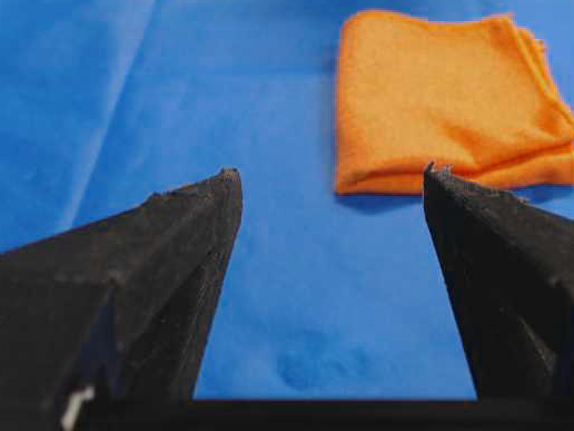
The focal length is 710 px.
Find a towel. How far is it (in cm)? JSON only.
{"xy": [461, 96], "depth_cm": 46.2}
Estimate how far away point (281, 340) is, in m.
0.364
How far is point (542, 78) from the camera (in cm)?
46.3
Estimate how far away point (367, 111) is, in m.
0.445
